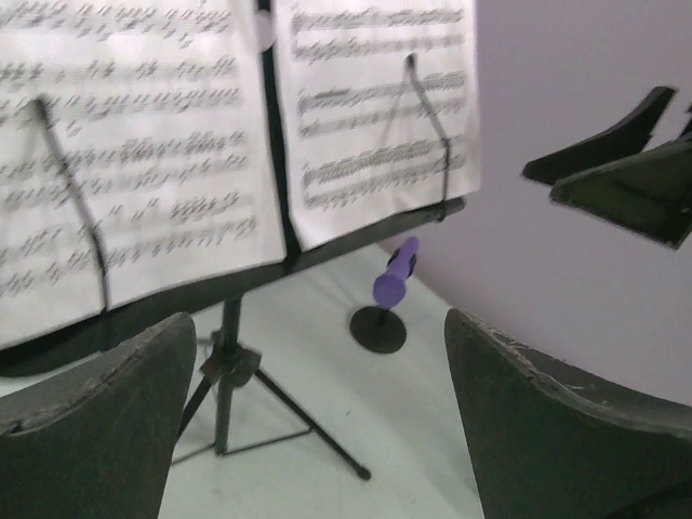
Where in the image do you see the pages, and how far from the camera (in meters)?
(154, 132), 0.258 meters

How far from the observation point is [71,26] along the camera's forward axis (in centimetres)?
21.8

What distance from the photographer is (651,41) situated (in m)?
0.659

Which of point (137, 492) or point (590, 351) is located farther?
point (590, 351)

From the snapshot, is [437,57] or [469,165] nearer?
[437,57]

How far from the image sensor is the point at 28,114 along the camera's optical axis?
0.214 metres

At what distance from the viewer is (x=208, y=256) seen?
29.8 cm

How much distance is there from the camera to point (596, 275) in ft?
2.705

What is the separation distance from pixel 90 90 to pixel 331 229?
187 millimetres

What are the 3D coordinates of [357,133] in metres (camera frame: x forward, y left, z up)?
(0.365, -0.008, 0.099)

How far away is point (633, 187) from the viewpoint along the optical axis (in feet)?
0.977

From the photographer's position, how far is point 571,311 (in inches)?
34.57

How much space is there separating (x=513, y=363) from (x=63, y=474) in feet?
0.279

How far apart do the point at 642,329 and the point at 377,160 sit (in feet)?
2.151

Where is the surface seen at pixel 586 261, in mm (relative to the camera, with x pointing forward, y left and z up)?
(828, -418, -3)

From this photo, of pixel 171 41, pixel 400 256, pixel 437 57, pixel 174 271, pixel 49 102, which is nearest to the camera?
pixel 49 102

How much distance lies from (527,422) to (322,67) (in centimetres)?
29.1

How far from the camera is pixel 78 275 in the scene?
24.5cm
